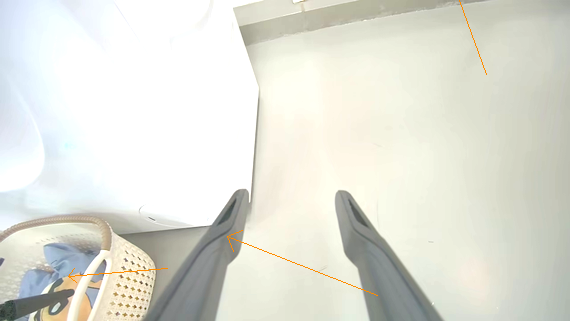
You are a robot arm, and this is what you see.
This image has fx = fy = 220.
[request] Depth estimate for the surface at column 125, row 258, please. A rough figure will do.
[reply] About 0.32 metres.
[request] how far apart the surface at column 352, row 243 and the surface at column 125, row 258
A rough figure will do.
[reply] About 0.38 metres.
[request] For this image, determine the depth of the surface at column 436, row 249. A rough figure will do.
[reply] About 0.32 metres.
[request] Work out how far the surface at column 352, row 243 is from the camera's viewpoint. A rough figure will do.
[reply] About 0.08 metres.
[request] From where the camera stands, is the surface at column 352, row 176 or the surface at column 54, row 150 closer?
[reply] The surface at column 54, row 150.
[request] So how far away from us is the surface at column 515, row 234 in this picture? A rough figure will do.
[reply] About 0.30 metres.
